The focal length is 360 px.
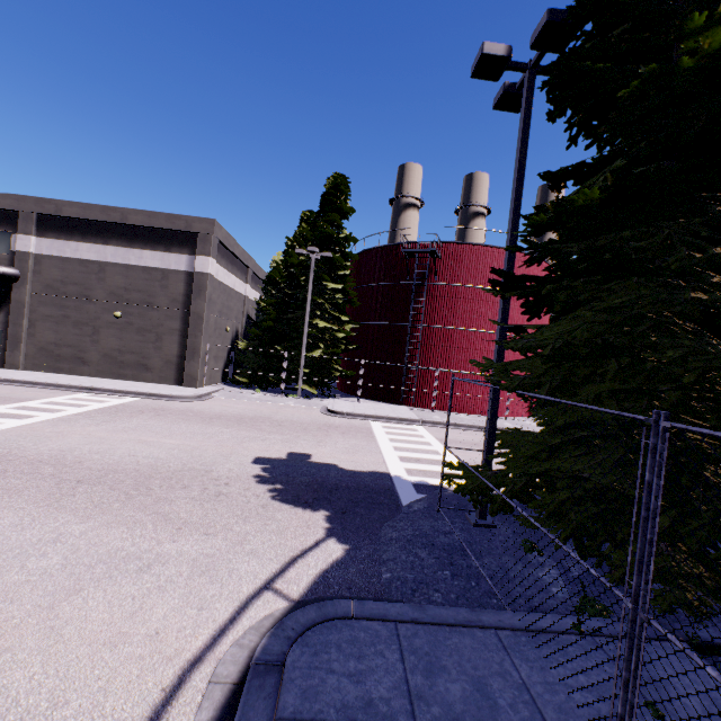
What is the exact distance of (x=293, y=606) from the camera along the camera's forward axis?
4789 mm

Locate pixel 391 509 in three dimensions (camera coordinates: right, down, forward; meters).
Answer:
(0.72, 3.47, 8.38)

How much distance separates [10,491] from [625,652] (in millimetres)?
10229

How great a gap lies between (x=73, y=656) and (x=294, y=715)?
2534 millimetres

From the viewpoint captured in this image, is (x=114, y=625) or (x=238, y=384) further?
(x=238, y=384)

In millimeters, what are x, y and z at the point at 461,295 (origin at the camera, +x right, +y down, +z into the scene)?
(7246, -4655, 25906)

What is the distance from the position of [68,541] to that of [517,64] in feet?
40.8

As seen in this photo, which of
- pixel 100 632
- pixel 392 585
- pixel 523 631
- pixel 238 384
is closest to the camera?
pixel 100 632

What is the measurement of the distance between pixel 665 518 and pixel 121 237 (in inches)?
1121

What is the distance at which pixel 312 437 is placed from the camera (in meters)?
14.5

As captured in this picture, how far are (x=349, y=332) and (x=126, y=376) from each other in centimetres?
1489

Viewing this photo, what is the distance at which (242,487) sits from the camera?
345 inches

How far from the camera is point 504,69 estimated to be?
7773 mm

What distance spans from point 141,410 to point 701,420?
60.1 feet

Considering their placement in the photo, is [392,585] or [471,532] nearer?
[392,585]

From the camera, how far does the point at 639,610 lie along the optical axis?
2992 millimetres

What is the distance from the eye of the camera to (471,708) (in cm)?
343

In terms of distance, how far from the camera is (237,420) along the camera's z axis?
52.9ft

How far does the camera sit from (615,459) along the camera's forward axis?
5227 millimetres

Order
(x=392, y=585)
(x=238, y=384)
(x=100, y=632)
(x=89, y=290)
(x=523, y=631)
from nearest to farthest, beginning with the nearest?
(x=100, y=632) → (x=523, y=631) → (x=392, y=585) → (x=89, y=290) → (x=238, y=384)

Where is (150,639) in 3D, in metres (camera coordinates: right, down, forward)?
(-2.40, 3.19, 4.12)

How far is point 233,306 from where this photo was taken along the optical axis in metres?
29.5

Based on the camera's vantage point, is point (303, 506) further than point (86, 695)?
Yes
